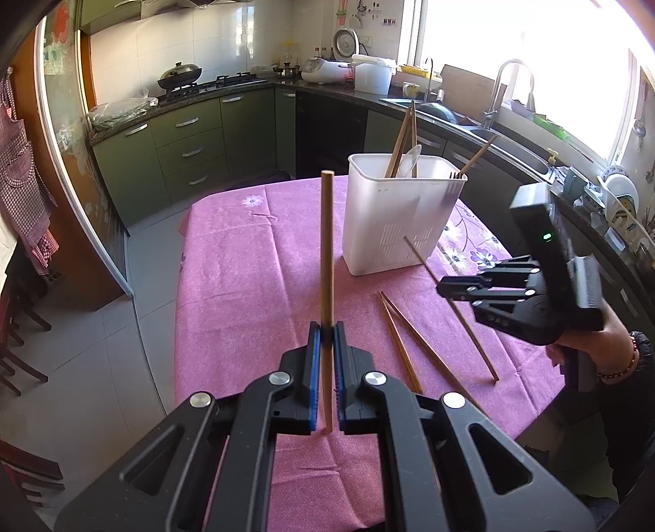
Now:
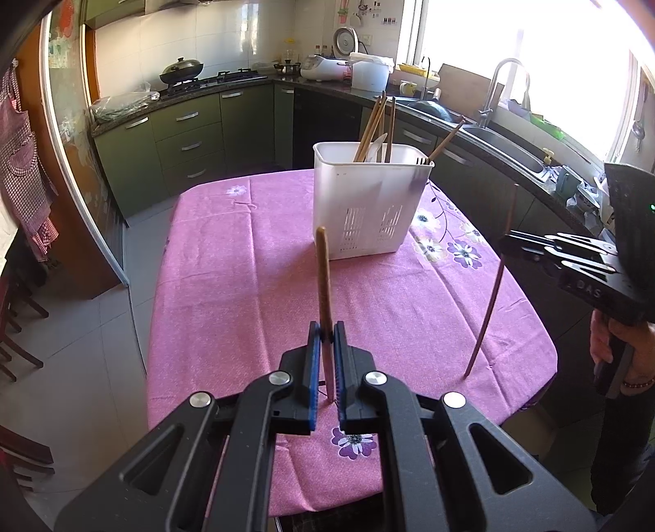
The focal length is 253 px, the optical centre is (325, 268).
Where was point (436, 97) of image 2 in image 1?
[440, 99]
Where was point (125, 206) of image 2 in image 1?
[125, 215]
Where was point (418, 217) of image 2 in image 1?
hidden
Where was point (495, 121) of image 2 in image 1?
[499, 122]
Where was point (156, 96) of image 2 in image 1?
[154, 102]
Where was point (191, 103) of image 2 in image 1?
[191, 109]
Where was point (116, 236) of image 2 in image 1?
[118, 246]
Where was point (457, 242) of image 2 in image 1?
[478, 250]
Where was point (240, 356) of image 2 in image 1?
hidden
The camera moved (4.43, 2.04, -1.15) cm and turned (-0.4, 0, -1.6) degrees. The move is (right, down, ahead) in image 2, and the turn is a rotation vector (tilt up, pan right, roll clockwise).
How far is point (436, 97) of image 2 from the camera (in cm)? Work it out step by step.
In image 1: (440, 99)
Lens distortion: too large to triangulate
Depth by eye ≈ 97.0 cm
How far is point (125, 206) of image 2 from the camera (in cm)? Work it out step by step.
In image 1: (125, 215)
Lens distortion: too large to triangulate
Depth by eye ≈ 132.0 cm
